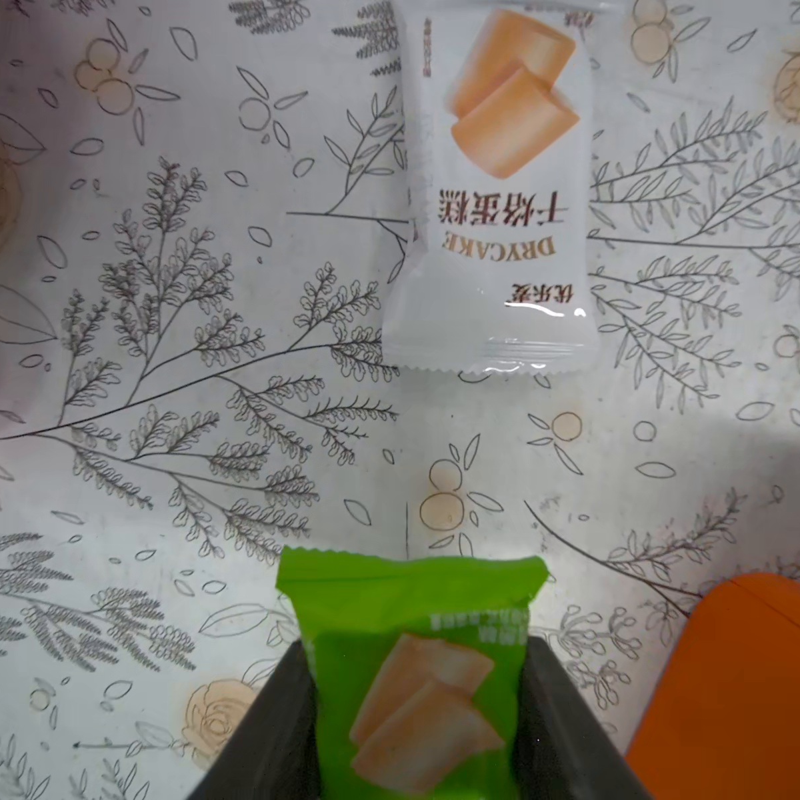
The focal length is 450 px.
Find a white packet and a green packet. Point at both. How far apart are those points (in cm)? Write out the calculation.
White packet: pixel (489, 307), depth ≈ 11.2 cm
Green packet: pixel (413, 631), depth ≈ 7.8 cm
Offset in the image plane ≈ 6.3 cm
Depth offset = 11.2 − 7.8 = 3.4 cm
Straight-line distance = √(offset in the image plane² + depth offset²) = √(6.3² + 3.4²) = 7.2 cm
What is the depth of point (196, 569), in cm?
13.0
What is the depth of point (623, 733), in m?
0.14
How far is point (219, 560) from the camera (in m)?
0.13
